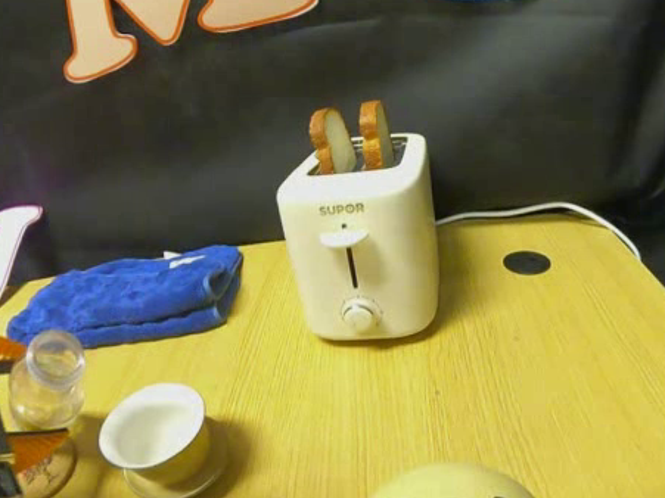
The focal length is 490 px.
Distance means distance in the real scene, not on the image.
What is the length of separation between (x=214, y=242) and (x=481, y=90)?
47.1 centimetres

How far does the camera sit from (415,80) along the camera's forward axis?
57.3 centimetres

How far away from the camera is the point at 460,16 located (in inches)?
20.31

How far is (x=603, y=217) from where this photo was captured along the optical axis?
0.573 meters

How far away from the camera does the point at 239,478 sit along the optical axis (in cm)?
32.2

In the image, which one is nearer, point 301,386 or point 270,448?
point 270,448

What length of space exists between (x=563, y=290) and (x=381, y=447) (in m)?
0.278

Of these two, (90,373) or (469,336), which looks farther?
(90,373)

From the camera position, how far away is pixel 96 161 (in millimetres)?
716

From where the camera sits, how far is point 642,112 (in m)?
0.491

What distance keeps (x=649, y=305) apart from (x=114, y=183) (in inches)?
31.19

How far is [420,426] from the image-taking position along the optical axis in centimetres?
33.5

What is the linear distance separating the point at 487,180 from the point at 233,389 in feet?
1.402

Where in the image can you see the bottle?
(46, 379)

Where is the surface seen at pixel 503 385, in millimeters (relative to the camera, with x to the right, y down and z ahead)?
(137, 126, 353)

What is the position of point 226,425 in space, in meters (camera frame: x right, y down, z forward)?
(-0.099, 0.167, 0.380)

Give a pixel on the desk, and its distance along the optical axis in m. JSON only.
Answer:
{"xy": [628, 430], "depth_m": 0.271}

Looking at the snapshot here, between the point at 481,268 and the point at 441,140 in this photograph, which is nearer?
the point at 481,268

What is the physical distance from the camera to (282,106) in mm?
632
